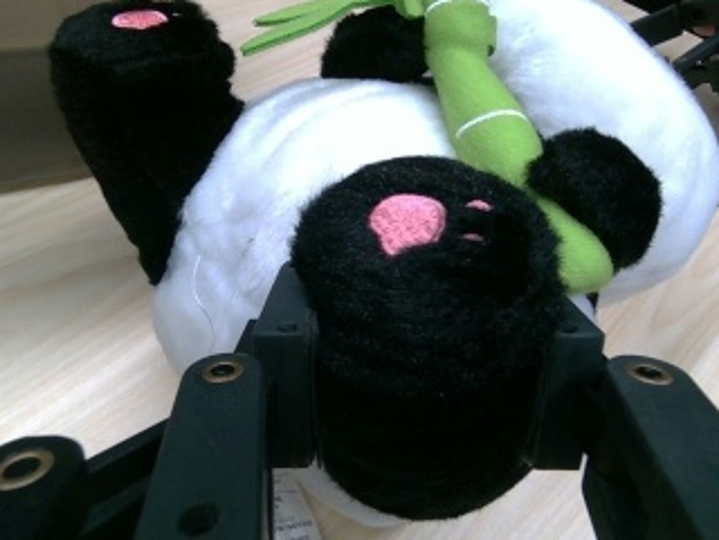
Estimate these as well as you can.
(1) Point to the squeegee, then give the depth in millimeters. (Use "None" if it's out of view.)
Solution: None
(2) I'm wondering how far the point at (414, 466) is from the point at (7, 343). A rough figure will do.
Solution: 172 mm
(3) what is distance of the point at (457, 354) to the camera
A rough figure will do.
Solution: 81 mm
